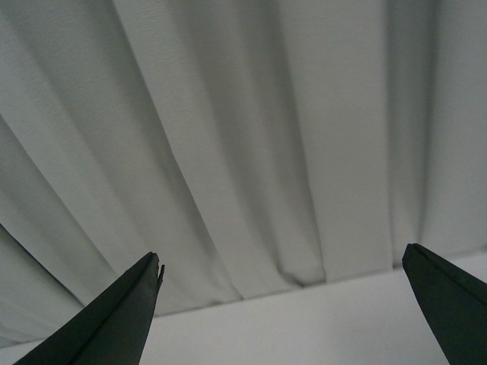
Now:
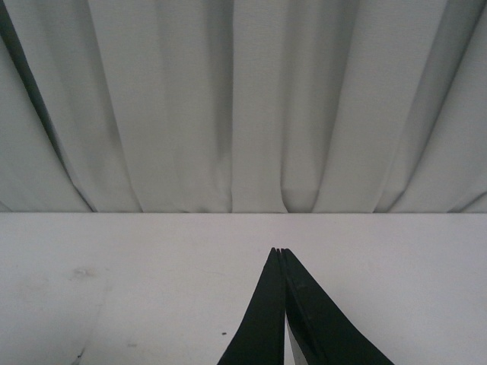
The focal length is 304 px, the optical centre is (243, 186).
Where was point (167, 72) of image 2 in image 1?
[129, 207]
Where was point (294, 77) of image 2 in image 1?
[256, 176]
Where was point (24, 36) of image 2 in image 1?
out of view
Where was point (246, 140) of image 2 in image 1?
[228, 243]
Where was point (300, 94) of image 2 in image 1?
[267, 188]
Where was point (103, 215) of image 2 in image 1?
hidden
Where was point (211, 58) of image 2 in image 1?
[167, 183]
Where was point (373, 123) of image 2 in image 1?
[354, 197]
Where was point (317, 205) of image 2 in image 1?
[328, 276]
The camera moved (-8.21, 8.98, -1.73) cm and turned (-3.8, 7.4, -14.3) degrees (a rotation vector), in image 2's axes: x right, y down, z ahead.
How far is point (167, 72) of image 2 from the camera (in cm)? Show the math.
In image 1: (129, 207)
Lens distortion: small
Without the rotation = (129, 207) rotated by (3.8, -7.4, 14.3) degrees = (83, 152)
Disparity in x = 83 − 167 = -84 px
Pixels from centre = 83 − 243 = -160 px
Depth = (focal length × move right − pixels from centre × move ahead) ÷ disparity = (304 × (-8.21) − (-160) × (-1.73)) ÷ (-84) = (-2495.84 − 276.8) ÷ (-84) = -2772.64 ÷ (-84) = 33.0 cm
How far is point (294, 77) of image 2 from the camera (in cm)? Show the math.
In image 1: (256, 176)
Lens distortion: small
Without the rotation = (256, 176) rotated by (3.8, -7.4, 14.3) degrees = (222, 155)
Disparity in y = 155 − 77 = 78 px
Pixels from centre = 155 − 186 = -31 px
Depth = (focal length × move down − pixels from centre × move ahead) ÷ disparity = (304 × 8.98 − (-31) × (-1.73)) ÷ 78 = (2729.92 − 53.63) ÷ 78 = 2676.29 ÷ 78 = 34.3 cm
